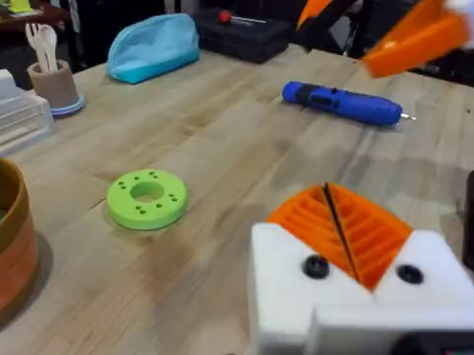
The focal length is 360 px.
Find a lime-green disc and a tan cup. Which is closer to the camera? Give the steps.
Lime-green disc: at (145, 198), depth ≈ 42.2 cm
Tan cup: at (53, 84), depth ≈ 53.1 cm
Comparison: 42.2 < 53.1
Answer: lime-green disc
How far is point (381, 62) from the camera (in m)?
0.239
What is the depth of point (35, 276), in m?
0.314
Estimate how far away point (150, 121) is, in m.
0.572
